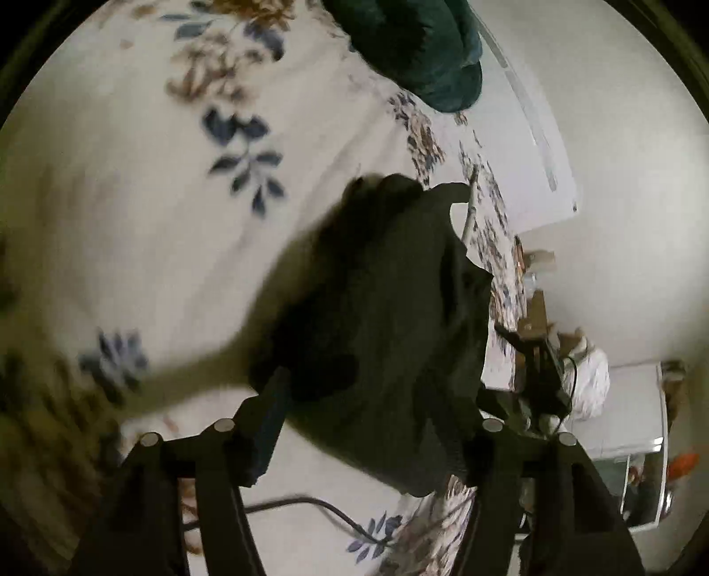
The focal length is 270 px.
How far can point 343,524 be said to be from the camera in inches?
6.22

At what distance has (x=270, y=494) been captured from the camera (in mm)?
122

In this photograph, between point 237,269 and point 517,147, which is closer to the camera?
point 237,269

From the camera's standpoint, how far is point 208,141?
12.0 centimetres

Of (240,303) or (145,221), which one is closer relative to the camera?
(145,221)

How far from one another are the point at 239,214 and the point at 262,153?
0.049m

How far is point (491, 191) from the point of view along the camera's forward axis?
89.2 cm

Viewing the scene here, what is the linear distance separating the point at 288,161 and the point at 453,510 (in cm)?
48.0

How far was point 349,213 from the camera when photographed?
0.210 meters

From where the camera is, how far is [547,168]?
41.70 inches

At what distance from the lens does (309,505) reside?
13.9 cm

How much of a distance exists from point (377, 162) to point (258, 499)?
30.0cm

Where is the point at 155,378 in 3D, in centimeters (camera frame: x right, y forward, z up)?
(-8.9, 9.3, -3.5)

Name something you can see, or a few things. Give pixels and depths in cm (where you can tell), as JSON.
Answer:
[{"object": "thin cable", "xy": [307, 500]}, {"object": "flowered bedspread", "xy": [132, 199], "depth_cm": 8.9}, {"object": "green pillow", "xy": [421, 48]}, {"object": "dark garment", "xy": [390, 310]}]

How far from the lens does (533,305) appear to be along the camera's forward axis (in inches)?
64.32

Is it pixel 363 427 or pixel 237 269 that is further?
pixel 363 427

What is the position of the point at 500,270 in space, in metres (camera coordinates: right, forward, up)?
(0.412, 0.700, 0.083)

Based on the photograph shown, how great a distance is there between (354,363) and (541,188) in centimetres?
156.3
